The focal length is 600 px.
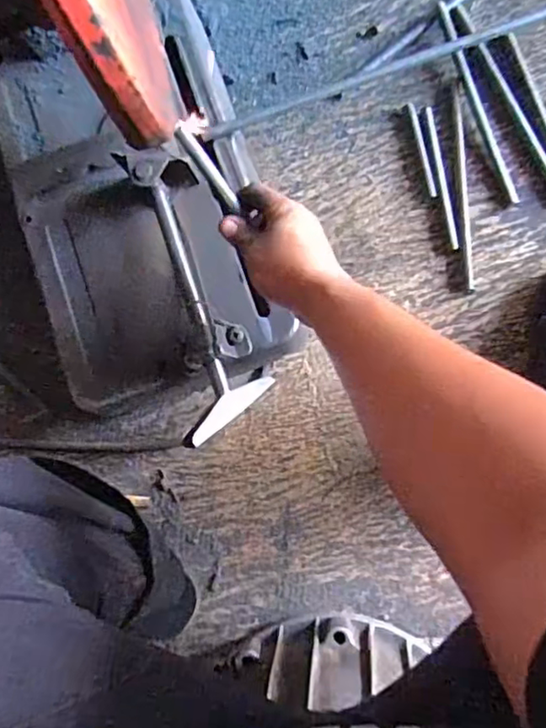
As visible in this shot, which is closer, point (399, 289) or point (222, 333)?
point (222, 333)

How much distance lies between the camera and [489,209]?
653mm

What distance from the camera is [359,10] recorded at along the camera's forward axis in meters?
0.686

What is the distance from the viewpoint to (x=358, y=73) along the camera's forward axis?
26.67 inches

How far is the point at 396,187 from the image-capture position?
2.191 ft

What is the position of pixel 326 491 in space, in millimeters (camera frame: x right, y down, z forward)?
(58, 138, 654)

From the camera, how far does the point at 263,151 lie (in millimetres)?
685

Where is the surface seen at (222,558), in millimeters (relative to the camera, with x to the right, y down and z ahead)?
(-56, 214, 665)

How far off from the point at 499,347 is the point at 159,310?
363 millimetres

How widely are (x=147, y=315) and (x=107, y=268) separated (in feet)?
0.228

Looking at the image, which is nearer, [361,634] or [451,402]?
[451,402]

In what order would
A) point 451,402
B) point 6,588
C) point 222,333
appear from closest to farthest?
point 451,402
point 6,588
point 222,333

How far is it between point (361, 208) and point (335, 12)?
0.241 metres

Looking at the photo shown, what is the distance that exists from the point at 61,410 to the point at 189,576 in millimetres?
240

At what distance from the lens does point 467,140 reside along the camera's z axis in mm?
651

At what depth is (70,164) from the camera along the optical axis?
62.0 centimetres

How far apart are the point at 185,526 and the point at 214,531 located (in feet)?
0.106

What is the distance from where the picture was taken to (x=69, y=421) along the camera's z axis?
0.696 meters

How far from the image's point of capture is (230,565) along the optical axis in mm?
663

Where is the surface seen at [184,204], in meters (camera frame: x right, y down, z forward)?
(-0.093, -0.169, 0.621)

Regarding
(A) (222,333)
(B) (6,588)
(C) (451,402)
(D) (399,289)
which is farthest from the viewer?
(D) (399,289)

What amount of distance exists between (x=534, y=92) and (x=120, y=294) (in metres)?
0.498

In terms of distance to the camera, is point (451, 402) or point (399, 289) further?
point (399, 289)
